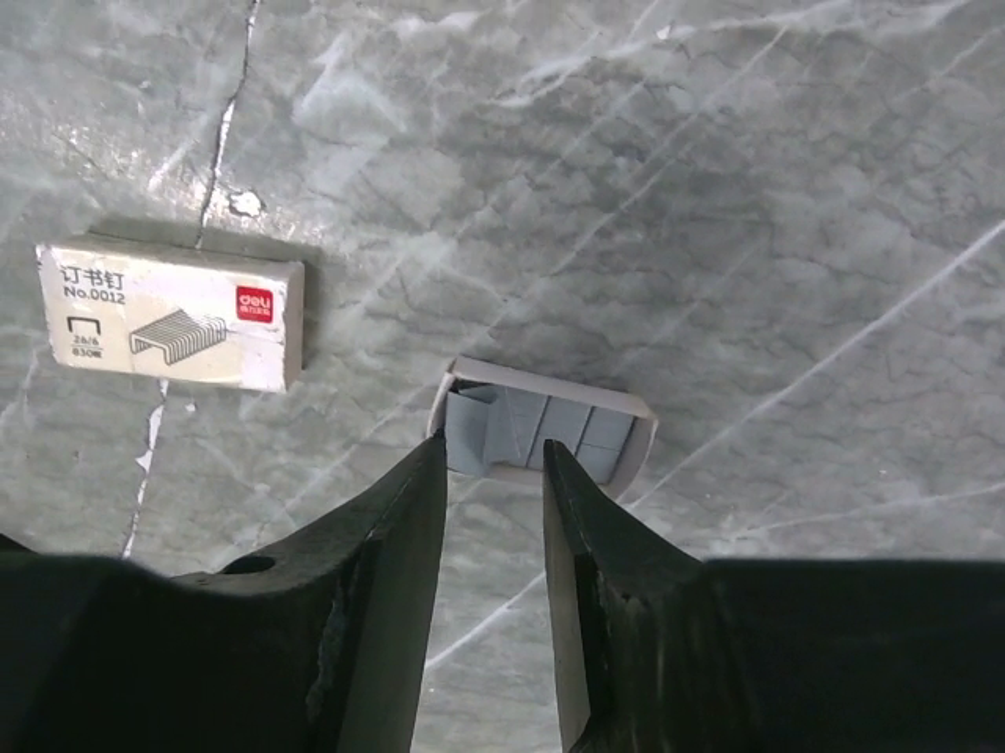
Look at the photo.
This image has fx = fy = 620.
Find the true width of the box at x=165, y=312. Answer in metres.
0.031 metres.

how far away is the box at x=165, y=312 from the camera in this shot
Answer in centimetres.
14.3 centimetres.

